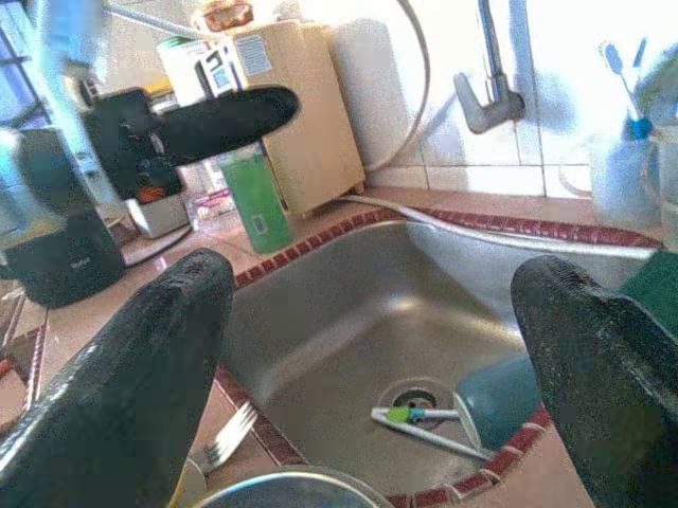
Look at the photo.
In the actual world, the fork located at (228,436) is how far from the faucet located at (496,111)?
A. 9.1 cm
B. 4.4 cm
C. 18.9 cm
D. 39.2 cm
D.
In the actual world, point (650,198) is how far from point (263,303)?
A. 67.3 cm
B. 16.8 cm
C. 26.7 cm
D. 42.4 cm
D.
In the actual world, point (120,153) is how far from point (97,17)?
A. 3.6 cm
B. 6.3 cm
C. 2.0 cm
B.
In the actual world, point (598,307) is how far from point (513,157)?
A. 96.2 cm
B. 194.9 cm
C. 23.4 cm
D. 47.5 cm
D.
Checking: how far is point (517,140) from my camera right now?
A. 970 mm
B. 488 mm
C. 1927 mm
B.
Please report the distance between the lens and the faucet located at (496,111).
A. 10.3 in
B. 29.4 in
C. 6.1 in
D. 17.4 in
D.
